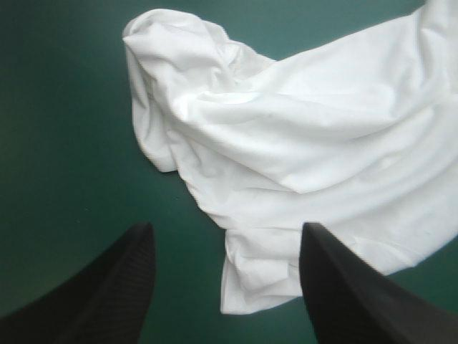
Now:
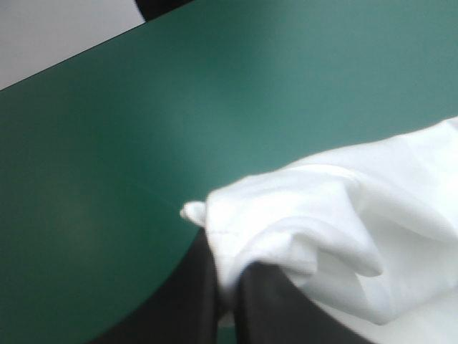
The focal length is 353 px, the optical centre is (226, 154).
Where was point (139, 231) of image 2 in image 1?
[46, 87]
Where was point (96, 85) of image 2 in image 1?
out of view
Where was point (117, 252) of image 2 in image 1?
[21, 108]
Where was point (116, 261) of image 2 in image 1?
[20, 117]
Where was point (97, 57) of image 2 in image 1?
out of view
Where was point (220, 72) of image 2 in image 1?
out of view
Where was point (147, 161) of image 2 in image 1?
[53, 11]
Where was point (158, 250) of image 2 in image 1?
[69, 107]
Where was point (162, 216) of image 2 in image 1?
[72, 72]
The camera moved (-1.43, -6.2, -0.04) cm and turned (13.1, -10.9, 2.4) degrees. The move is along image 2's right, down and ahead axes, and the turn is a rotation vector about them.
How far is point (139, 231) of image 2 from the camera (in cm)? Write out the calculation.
In image 1: (46, 87)
Lens distortion: small
Corrected for the turn = (46, 87) rotated by (-13.1, 10.9, -2.4) degrees = (125, 176)
Parallax in y = 176 - 231 = -55 px
Pixels from centre = 176 - 154 = 22 px
Depth = (focal length * move down - pixels from centre * move ahead) / parallax = (353 * (-6.2) - 22 * (-0.04)) / (-55) = (-2188.6 - (-0.88)) / (-55) = -2187.72 / (-55) = 39.8 cm
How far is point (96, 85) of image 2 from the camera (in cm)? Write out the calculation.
In image 1: out of view, so can't triangulate
Depth: about 50.1 cm
